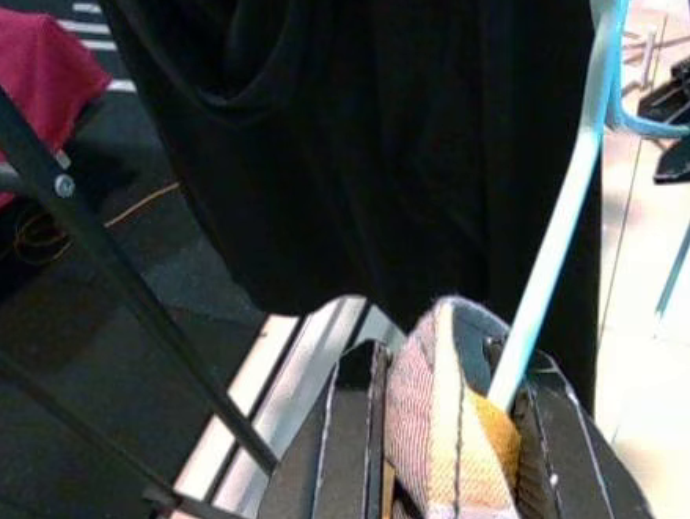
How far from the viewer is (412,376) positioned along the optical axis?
0.085 m

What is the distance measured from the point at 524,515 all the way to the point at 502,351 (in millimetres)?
24

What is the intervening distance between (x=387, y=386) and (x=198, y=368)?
0.390m

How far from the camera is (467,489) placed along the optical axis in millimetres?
69

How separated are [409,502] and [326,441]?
0.013 meters

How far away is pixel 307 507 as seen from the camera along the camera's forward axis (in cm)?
7.0

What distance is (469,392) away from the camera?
78mm

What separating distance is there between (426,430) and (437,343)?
13mm

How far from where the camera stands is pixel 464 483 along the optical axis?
6.9 cm

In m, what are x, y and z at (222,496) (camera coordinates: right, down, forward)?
(-0.192, 0.374, 1.015)

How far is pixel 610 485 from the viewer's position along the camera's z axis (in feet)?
0.226

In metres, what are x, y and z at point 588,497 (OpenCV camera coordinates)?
(0.027, 0.026, 0.067)

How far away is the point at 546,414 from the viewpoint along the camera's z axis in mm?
78

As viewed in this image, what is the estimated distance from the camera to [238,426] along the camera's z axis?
47.8cm

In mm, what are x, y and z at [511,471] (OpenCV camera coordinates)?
(21, 27, 78)

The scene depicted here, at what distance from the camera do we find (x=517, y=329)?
9.0 centimetres
